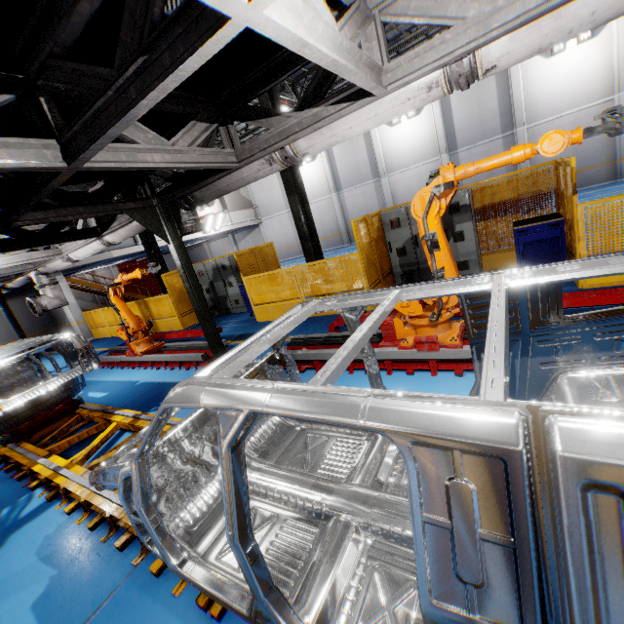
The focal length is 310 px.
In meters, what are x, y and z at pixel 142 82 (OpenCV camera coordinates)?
(-1.00, -1.36, 1.84)

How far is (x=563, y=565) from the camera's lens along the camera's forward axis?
0.76 meters

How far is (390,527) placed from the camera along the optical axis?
2061mm

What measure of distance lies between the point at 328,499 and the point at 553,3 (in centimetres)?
398

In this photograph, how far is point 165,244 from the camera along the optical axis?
67.1ft

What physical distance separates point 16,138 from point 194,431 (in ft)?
8.41

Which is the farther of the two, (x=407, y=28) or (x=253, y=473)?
(x=407, y=28)

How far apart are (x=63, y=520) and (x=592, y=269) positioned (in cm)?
559

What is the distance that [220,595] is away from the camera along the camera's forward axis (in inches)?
71.0

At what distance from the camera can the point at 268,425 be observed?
139 inches

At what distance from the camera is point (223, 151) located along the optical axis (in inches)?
151

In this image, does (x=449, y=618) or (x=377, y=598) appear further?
(x=377, y=598)

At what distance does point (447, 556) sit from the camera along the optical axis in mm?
855

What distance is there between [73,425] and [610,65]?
25.3 meters

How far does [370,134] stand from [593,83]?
37.9 feet

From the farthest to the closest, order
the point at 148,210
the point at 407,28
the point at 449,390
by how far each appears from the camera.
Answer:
1. the point at 407,28
2. the point at 148,210
3. the point at 449,390

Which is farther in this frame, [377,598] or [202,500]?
[202,500]

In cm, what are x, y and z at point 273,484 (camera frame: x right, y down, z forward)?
(-33, 148, 268)

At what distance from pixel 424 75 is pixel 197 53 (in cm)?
220

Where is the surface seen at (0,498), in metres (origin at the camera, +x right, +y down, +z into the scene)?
(-4.55, 2.73, 4.56)

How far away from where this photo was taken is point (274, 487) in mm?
2658

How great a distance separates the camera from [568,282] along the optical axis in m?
6.04

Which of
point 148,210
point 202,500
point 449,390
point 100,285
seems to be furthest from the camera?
point 100,285
